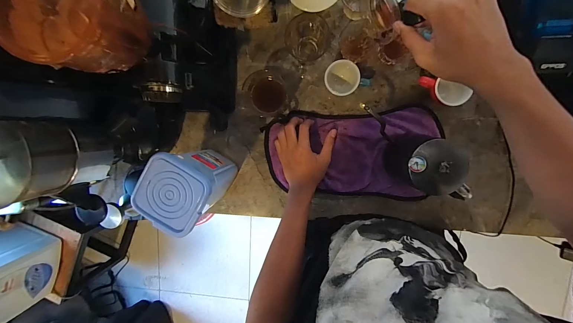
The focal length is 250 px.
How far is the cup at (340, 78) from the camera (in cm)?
48.6
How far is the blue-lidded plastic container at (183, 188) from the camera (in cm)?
47.1
